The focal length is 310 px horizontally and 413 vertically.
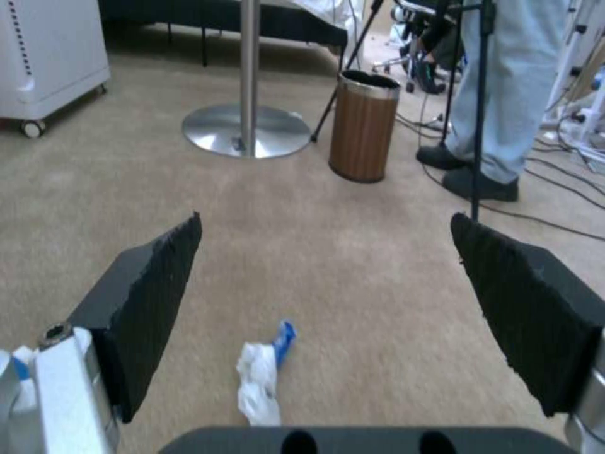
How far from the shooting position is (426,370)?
61.4 cm

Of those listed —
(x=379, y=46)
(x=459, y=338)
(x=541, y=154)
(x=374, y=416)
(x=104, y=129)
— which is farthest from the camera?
(x=379, y=46)

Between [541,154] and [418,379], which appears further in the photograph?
[541,154]

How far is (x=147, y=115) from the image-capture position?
54.06 inches

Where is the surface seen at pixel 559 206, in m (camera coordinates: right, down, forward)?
(1.028, -0.050, 1.214)

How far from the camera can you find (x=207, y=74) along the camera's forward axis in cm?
201.1

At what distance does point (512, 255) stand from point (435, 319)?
0.686 meters

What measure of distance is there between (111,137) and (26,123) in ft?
0.836

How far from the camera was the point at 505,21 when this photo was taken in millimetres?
942

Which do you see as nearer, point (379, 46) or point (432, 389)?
point (432, 389)

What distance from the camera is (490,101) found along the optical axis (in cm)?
108.0

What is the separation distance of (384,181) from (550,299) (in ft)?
3.737

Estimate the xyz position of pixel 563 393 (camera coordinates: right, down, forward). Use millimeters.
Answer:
(66, 32, 77)

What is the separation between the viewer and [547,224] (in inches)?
42.82

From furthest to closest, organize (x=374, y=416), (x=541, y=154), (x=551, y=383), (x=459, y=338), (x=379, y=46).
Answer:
(x=379, y=46), (x=541, y=154), (x=459, y=338), (x=374, y=416), (x=551, y=383)

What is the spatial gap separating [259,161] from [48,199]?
64.9 centimetres

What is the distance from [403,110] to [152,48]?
190.9 centimetres

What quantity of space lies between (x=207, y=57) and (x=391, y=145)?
163.3cm

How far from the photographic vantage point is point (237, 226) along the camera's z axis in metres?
0.866

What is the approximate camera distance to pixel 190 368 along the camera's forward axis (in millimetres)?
553

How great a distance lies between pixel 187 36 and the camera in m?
2.830

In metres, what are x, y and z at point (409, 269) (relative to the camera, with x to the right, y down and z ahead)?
(0.289, 0.094, 0.830)

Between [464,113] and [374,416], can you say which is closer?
[374,416]
